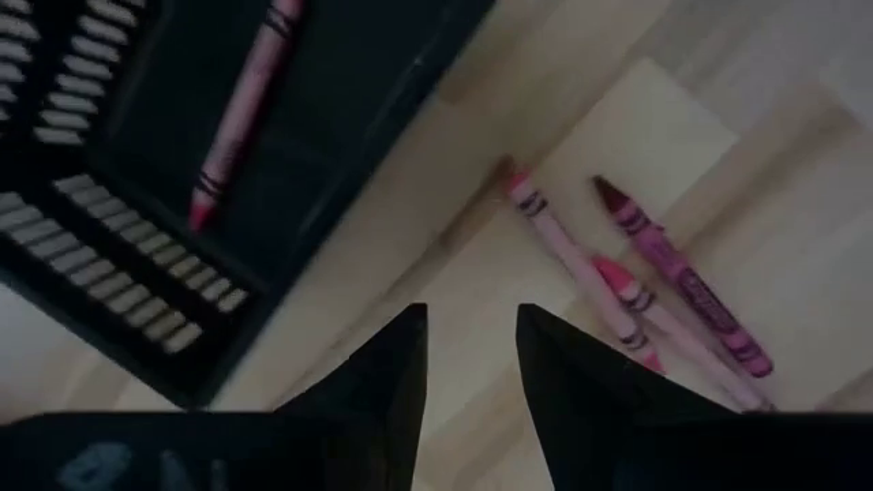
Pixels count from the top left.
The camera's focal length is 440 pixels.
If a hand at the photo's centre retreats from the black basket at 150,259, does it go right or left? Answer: right
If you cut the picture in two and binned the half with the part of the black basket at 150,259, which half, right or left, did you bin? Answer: left
